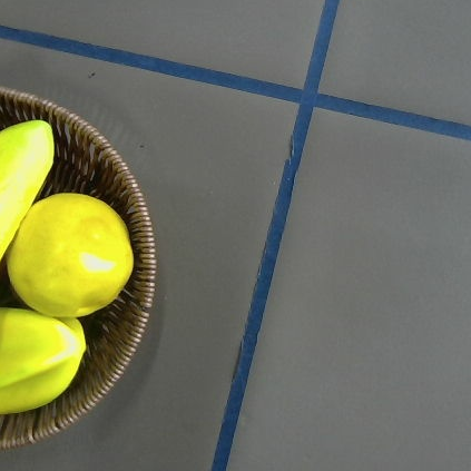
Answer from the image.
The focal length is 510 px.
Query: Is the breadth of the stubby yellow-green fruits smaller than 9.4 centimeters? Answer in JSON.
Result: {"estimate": true}
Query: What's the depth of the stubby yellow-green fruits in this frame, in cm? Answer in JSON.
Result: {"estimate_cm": 29.6}
